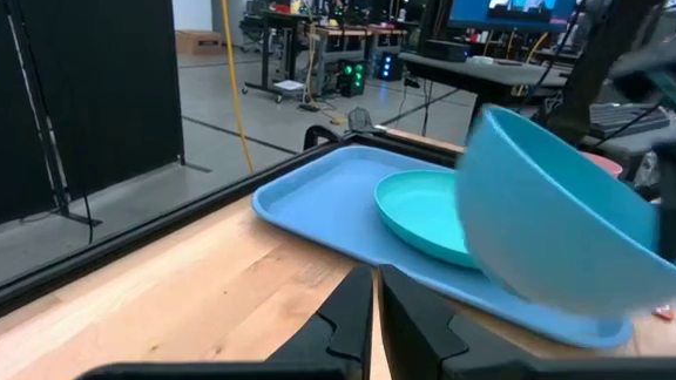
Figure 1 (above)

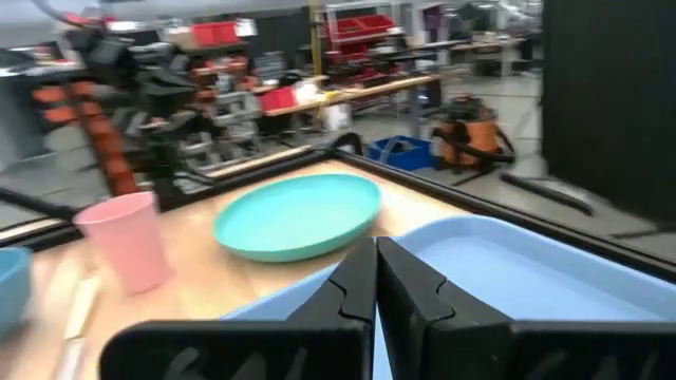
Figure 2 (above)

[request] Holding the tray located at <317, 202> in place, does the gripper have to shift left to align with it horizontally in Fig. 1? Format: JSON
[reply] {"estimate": true}
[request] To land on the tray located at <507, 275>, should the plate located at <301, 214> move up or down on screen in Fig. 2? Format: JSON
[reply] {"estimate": "down"}
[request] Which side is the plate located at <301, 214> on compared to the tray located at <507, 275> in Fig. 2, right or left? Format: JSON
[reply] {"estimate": "left"}
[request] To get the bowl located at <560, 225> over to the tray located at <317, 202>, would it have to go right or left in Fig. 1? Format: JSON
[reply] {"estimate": "left"}
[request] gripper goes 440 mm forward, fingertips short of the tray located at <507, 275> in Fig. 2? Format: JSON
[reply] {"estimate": false}
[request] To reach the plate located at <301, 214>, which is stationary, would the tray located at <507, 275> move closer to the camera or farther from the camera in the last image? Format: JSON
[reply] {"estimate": "farther"}
